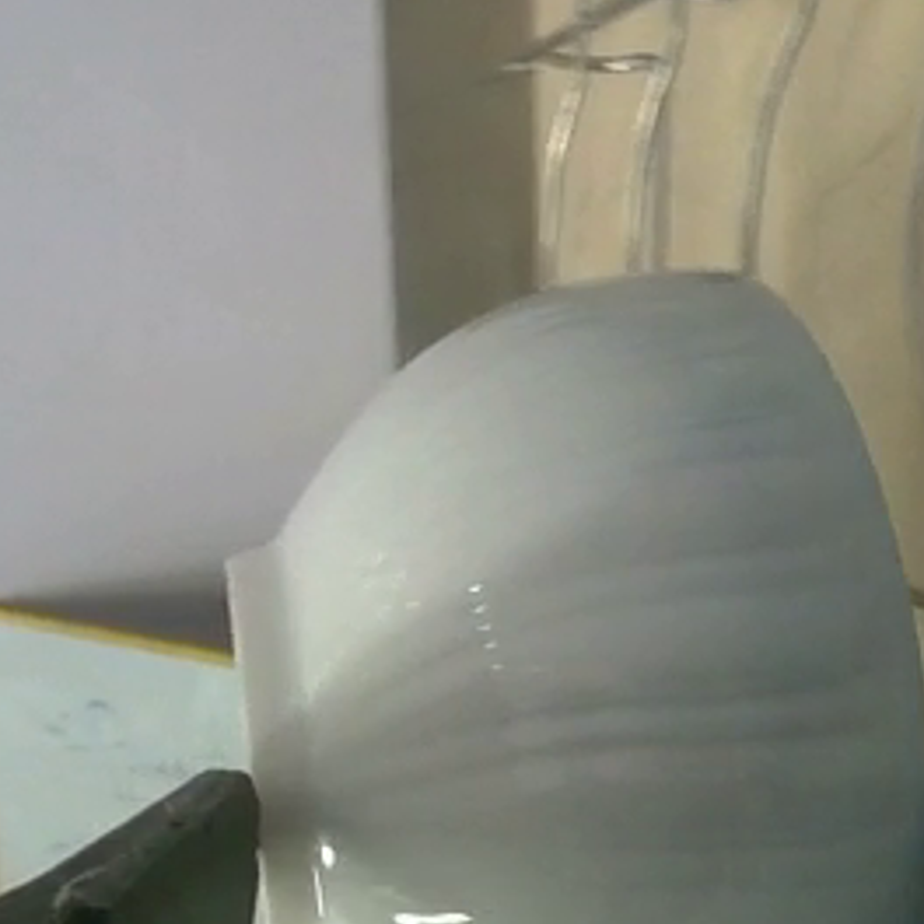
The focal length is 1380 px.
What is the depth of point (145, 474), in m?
0.65
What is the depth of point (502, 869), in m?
0.13
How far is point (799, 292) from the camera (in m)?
0.27
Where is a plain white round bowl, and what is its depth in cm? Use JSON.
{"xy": [579, 631], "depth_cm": 12.5}
